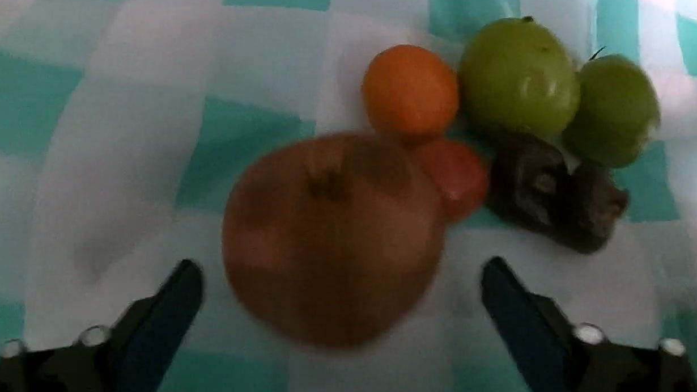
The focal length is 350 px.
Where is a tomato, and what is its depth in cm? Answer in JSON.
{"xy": [458, 173], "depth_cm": 12.7}
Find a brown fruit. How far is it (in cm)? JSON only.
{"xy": [331, 241], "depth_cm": 7.5}
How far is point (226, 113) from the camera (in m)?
0.148
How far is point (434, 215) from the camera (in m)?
0.088
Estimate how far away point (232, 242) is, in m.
0.081
